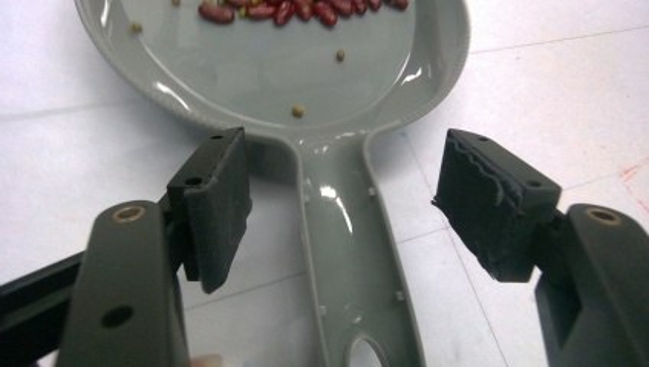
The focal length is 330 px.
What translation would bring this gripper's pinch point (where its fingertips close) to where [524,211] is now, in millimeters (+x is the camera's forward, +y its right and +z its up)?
(-33, 40, -11)

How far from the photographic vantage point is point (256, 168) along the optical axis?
142 mm

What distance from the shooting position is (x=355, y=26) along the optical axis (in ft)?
0.619

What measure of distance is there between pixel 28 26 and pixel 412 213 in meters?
0.196

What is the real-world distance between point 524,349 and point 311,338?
0.290 ft

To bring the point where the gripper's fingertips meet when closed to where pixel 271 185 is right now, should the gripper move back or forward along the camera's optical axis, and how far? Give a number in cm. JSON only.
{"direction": "forward", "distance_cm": 3.5}

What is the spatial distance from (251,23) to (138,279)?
158 mm

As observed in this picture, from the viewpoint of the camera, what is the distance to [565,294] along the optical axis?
6.8 cm

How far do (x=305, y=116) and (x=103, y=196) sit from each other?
3.60 inches

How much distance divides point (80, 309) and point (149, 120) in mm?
114

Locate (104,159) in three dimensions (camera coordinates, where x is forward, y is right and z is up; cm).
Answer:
(13.5, -9.0, 1.0)

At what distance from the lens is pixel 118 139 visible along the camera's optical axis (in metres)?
0.140

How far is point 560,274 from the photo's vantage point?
0.069 metres

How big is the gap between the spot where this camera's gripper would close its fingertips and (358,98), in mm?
75

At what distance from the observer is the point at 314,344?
0.403 ft

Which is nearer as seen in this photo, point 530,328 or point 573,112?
point 530,328

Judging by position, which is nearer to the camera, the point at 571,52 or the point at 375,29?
the point at 375,29

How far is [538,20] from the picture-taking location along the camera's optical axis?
21.7 centimetres

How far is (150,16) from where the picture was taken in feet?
0.537

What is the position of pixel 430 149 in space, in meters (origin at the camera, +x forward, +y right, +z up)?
(0.165, 0.053, 0.017)

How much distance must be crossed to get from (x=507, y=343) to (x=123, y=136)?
0.597 feet

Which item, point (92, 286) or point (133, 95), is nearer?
point (92, 286)

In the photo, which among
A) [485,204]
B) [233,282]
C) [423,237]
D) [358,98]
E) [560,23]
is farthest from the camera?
[560,23]

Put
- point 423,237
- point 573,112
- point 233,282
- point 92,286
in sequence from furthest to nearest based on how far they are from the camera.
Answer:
point 573,112 → point 423,237 → point 233,282 → point 92,286

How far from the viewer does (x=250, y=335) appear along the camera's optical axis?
12.0 cm

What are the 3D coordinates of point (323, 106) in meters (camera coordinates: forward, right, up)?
(0.164, 0.000, 0.038)

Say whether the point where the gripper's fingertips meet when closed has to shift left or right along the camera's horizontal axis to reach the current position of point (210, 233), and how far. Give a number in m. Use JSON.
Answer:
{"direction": "left", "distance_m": 0.030}
